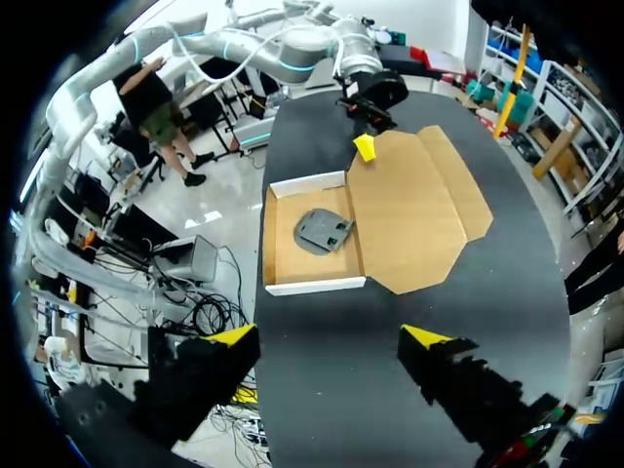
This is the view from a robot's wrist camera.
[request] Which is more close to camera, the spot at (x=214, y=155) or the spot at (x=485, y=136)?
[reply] The spot at (x=485, y=136)
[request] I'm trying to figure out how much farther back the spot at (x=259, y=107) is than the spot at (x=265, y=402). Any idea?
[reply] 106.1 centimetres
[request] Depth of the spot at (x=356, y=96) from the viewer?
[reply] 26.4 centimetres
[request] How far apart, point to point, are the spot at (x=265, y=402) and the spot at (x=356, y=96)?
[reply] 51.6 centimetres
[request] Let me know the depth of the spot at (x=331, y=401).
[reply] 24.2 centimetres
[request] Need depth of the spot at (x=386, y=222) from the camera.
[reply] 29.1 centimetres
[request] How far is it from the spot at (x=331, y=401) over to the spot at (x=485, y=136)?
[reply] 78.7 centimetres
